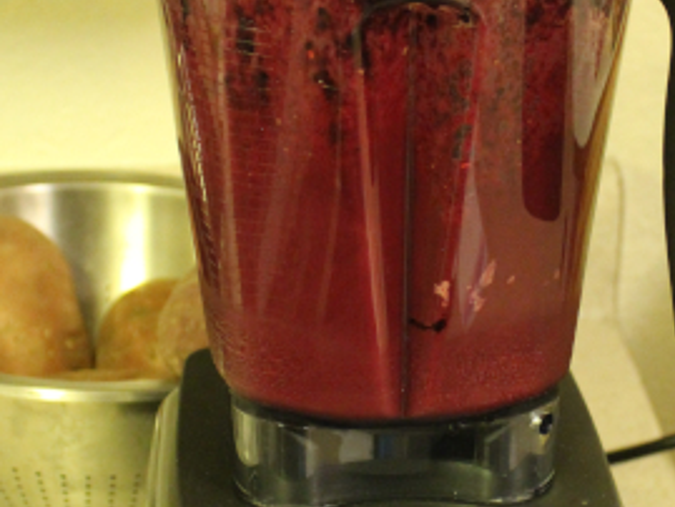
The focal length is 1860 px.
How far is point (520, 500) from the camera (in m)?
0.73
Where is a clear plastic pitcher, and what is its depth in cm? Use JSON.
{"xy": [385, 139], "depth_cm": 66.2}
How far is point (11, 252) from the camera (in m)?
0.99
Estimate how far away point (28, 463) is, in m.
0.89
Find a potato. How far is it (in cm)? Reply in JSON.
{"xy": [181, 325], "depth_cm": 93.8}
